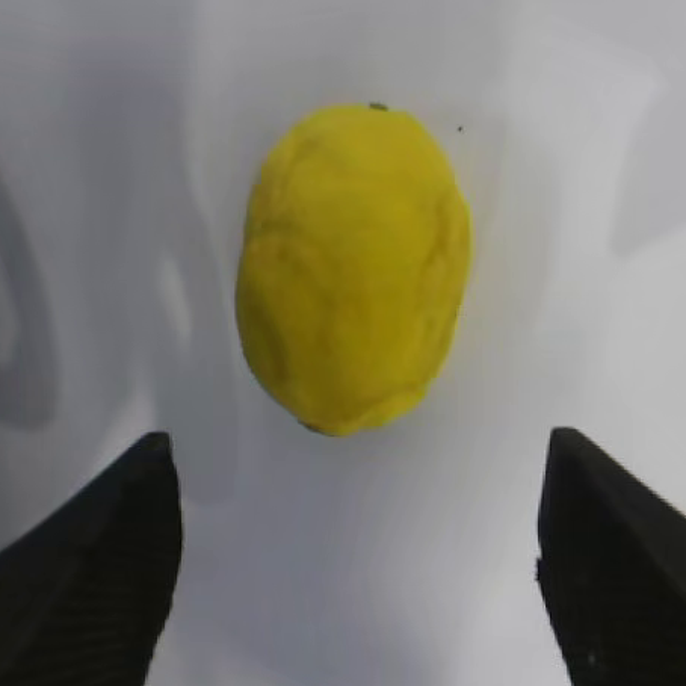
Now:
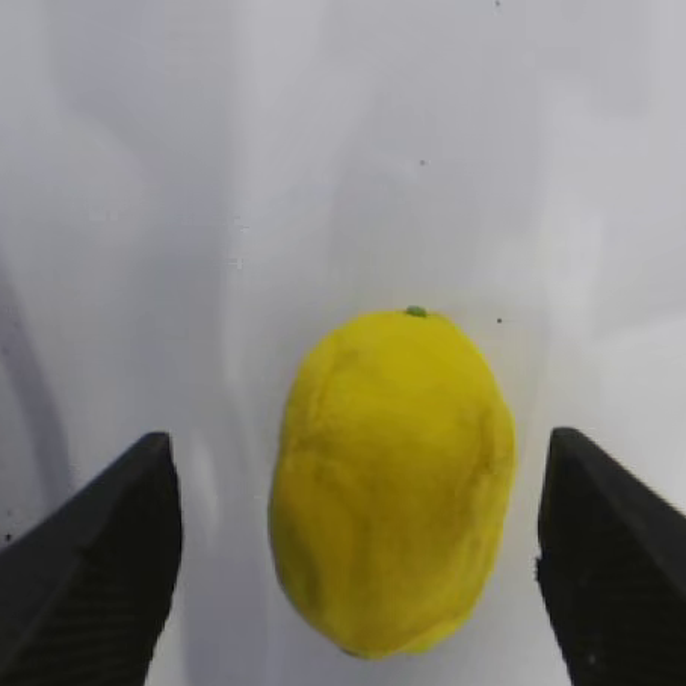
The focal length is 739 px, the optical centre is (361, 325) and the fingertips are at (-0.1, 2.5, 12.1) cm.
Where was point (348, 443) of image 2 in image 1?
[311, 225]
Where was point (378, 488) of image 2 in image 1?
[340, 267]
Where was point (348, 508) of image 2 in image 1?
[311, 285]
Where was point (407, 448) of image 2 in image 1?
[368, 229]
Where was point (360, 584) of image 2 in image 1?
[323, 357]
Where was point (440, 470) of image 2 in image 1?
[399, 251]
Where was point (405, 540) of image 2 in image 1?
[366, 315]
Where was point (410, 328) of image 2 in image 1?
[371, 121]
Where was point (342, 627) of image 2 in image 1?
[305, 398]
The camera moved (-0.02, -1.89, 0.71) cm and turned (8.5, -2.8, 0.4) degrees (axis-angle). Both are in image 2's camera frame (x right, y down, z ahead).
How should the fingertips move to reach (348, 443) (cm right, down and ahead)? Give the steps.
Same point in image 1: (311, 225)
Lens distortion: small
Without the rotation = (311, 225) rotated by (-8.5, 2.8, -0.4) degrees = (347, 336)
Parallax in y = 336 - 443 = -107 px
Pixels from centre = 336 - 325 = 11 px
Depth = (focal length · move down - pixels from centre · move ahead) / parallax = (739 · (-1.89) - 11 · 0.71) / (-107) = (-1396.71 - 7.81) / (-107) = -1404.52 / (-107) = 13.1 cm
Right of the camera = (x - centre x) · depth / focal length = (348 - 361) · 13.1 / 739 = -0.2 cm
Down from the camera = (y - centre y) · depth / focal length = (443 - 325) · 13.1 / 739 = 2.1 cm
Offset = (right, down, depth) - fingertips = (-0.2, 2.1, 13.1) - (-0.1, 2.5, 12.1) = (-0.1, -0.4, 1.0) cm
Between the fingers? maybe
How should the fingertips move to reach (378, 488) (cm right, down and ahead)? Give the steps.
Same point in image 1: (340, 267)
Lens distortion: small
Without the rotation = (340, 267) rotated by (-8.5, 2.8, -0.4) degrees = (376, 377)
Parallax in y = 377 - 488 = -111 px
Pixels from centre = 377 - 325 = 52 px
Depth = (focal length · move down - pixels from centre · move ahead) / parallax = (739 · (-1.89) - 52 · 0.71) / (-111) = (-1396.71 - 36.92) / (-111) = -1433.63 / (-111) = 12.9 cm
Right of the camera = (x - centre x) · depth / focal length = (378 - 361) · 12.9 / 739 = 0.3 cm
Down from the camera = (y - centre y) · depth / focal length = (488 - 325) · 12.9 / 739 = 2.8 cm
Offset = (right, down, depth) - fingertips = (0.3, 2.8, 12.9) - (-0.1, 2.5, 12.1) = (0.4, 0.3, 0.8) cm
Between the fingers? maybe
